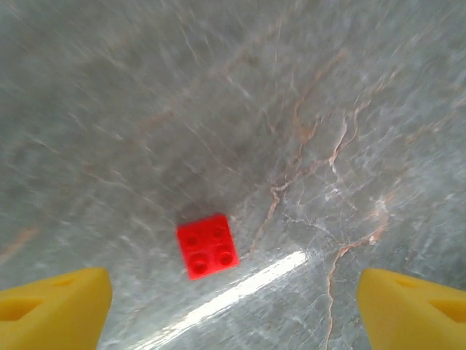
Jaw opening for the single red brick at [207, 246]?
3.1 centimetres
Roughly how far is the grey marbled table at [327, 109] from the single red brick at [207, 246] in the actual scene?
12.8 centimetres
